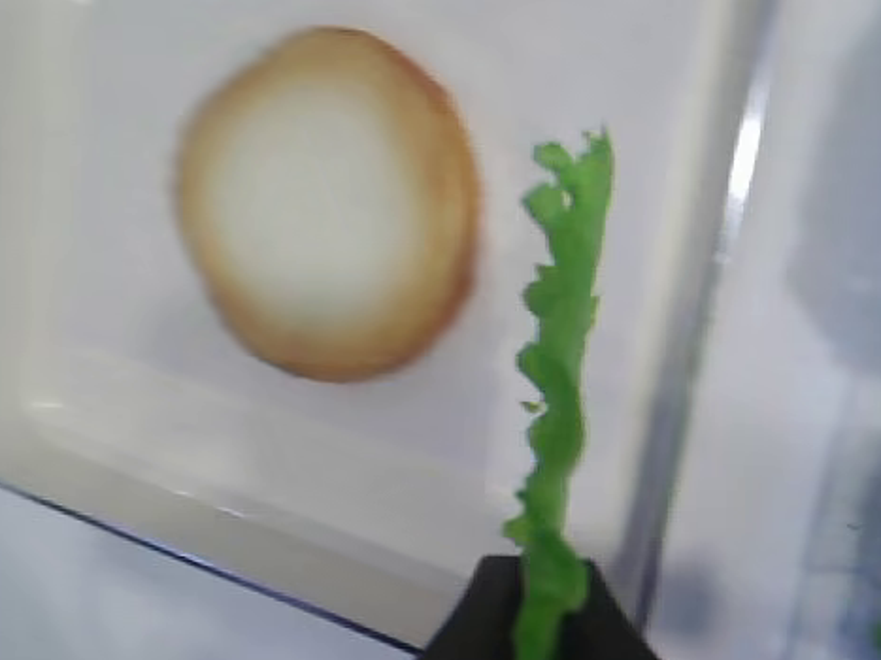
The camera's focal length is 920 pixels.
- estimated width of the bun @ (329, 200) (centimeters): 8.8
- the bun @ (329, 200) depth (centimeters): 25.4
